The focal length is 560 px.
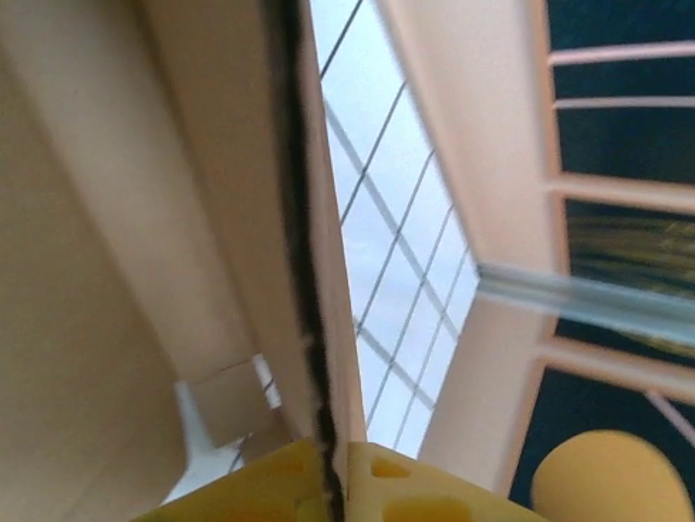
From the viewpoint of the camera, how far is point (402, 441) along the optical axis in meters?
0.67

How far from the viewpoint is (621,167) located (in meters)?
0.56

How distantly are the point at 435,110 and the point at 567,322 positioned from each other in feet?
1.37

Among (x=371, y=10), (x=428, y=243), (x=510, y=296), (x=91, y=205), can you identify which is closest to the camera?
(x=91, y=205)

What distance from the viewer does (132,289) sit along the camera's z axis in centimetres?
26.2

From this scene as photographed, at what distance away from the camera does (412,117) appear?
522 mm

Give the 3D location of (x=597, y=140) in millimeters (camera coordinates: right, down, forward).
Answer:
(234, -113, 534)

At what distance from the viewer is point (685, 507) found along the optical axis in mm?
673

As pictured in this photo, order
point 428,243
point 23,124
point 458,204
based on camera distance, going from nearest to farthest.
point 23,124, point 428,243, point 458,204

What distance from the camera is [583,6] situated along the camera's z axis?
1.358ft

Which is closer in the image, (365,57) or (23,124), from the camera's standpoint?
(23,124)

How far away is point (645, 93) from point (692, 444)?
18.43 inches

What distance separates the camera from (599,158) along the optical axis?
0.56 metres

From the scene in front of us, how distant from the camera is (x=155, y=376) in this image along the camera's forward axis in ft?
0.94

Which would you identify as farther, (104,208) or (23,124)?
(104,208)

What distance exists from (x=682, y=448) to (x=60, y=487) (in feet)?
2.37

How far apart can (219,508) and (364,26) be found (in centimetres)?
40.9

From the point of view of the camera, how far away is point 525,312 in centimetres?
84.5

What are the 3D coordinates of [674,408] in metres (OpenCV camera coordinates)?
(0.415, 0.188, 0.724)

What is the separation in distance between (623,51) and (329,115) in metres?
0.23

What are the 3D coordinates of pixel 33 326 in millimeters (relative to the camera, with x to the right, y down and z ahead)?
(-126, 26, 219)

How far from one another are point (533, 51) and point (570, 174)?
6.73 inches

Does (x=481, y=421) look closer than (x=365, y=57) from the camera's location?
No
